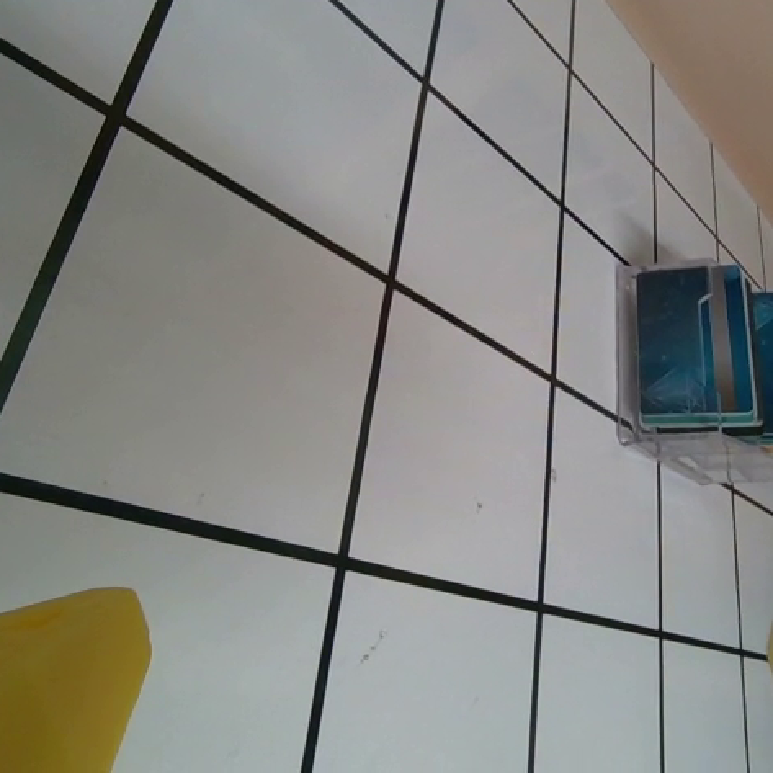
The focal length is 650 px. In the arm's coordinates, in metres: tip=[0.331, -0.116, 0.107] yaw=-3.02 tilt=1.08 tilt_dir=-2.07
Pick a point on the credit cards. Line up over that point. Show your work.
Credit cards: pixel (711, 352)
Going straight down, the gripper lands at: (166, 615)
Error right in the picture: about 0.243 m
Error up in the picture: about 0.127 m
Picture right, in the arm's axes = (cos(yaw), sin(yaw)) = (cos(-3.02), sin(-3.02)) = (-0.993, -0.121)
Picture up, in the arm's axes = (-sin(yaw), cos(yaw)) = (0.121, -0.993)
Move = error right * picture right + error up * picture up = 0.243 * (-0.993, -0.121) + 0.127 * (0.121, -0.993) = (-0.226, -0.156) m
Target = tip + move = (0.331, -0.116) + (-0.226, -0.156) = (0.105, -0.272) m
Distance to move = sqrt((-0.226)^2 + (-0.156)^2) = 0.275 m
Already lined up (within 0.02 m)? 0.275 >= 0.02, so no
